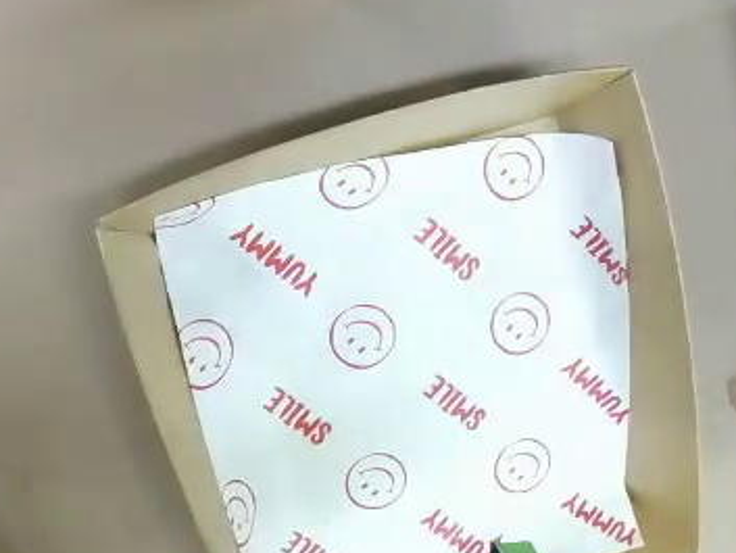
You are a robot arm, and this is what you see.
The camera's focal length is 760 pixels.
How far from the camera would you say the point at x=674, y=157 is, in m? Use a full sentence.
Seen from the camera, the point at x=674, y=157 lies at a depth of 0.21 m.
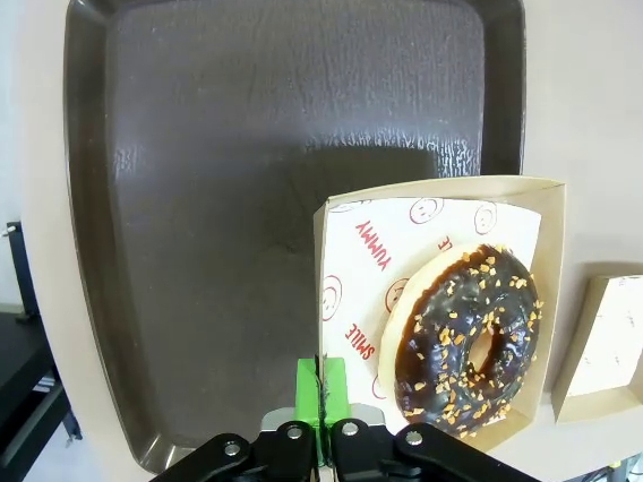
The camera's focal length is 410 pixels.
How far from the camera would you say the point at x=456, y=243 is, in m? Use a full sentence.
Seen from the camera, the point at x=456, y=243 lies at a depth of 0.17 m.
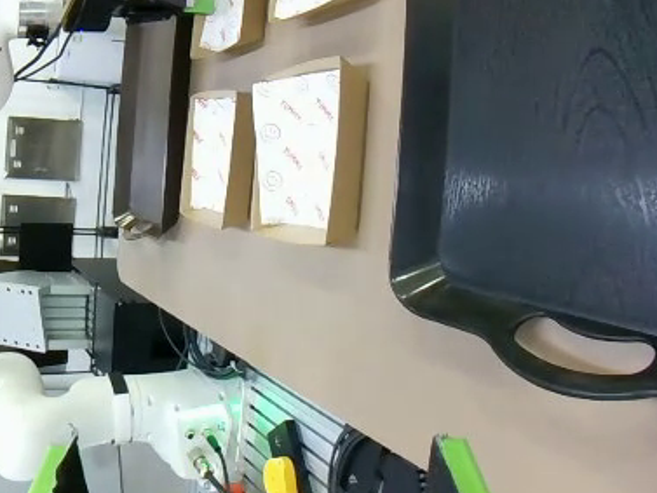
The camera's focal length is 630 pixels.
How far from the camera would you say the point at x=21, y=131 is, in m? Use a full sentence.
Seen from the camera, the point at x=21, y=131 lies at a depth of 3.74 m.
